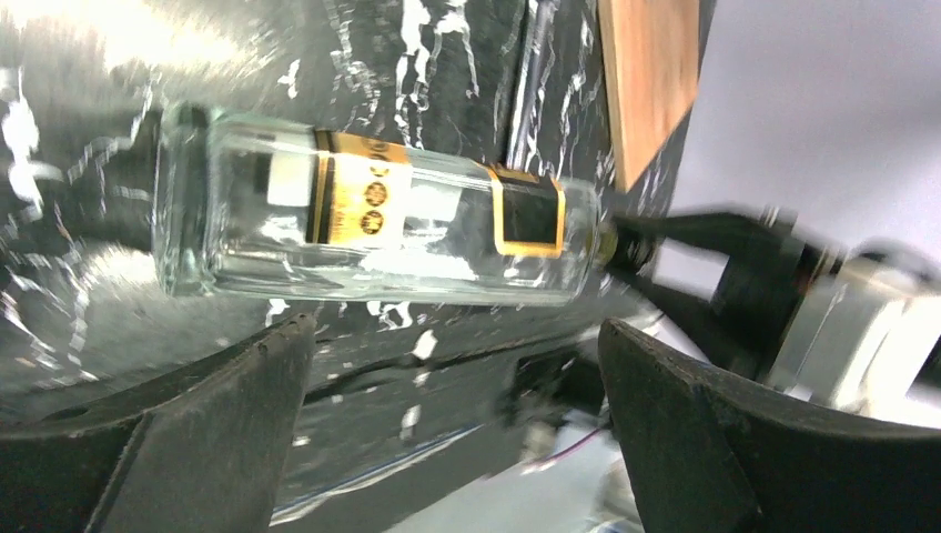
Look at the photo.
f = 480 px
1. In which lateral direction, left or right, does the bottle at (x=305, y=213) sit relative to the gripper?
left
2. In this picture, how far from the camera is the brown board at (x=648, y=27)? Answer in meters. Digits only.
0.456
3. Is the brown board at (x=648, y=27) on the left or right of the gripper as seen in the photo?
right
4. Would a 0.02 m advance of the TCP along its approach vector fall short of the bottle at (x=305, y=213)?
yes
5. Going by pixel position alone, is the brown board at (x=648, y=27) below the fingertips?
no
